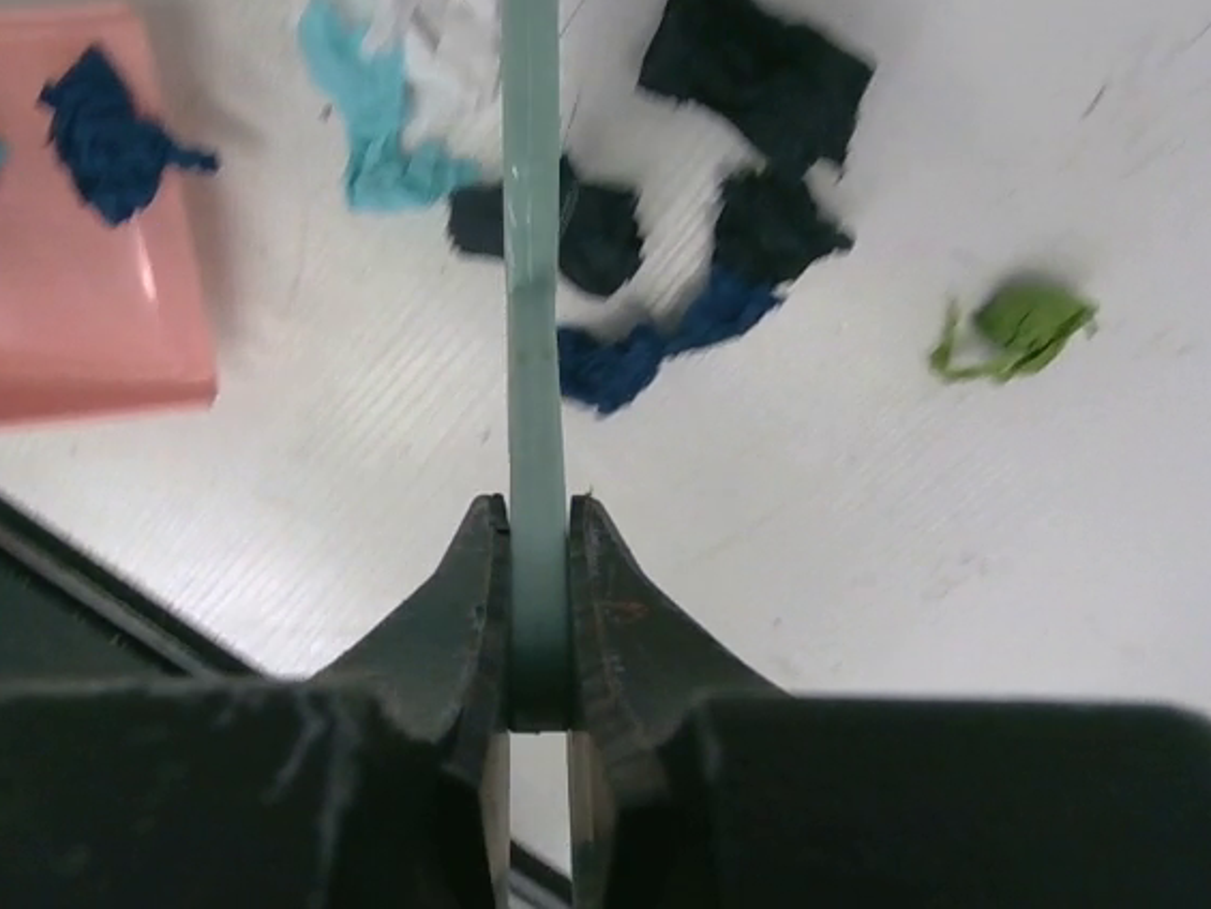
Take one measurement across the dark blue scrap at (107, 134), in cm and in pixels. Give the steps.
True span ≈ 4.8 cm
Endpoints: (54, 81), (158, 186)
Span in pixels = √((158 - 54)² + (186 - 81)²) = 148 px
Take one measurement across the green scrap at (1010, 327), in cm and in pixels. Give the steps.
True span ≈ 3.2 cm
Endpoints: (998, 291), (1025, 373)
Span in pixels = √((1025 - 998)² + (373 - 291)²) = 86 px
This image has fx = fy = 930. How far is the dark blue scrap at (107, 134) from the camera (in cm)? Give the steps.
Depth = focal length × true span / span in pixels = 930 × 4.8 / 148 = 30.2 cm
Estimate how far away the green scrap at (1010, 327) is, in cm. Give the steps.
Depth = focal length × true span / span in pixels = 930 × 3.2 / 86 = 34.6 cm
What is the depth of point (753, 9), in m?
0.31
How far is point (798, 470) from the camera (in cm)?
38.6
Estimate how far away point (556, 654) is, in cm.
10.7
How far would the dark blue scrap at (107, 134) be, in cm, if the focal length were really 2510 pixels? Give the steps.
Depth = focal length × true span / span in pixels = 2510 × 4.8 / 148 = 81.4 cm
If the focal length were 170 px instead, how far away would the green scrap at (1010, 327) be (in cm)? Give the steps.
Depth = focal length × true span / span in pixels = 170 × 3.2 / 86 = 6.3 cm
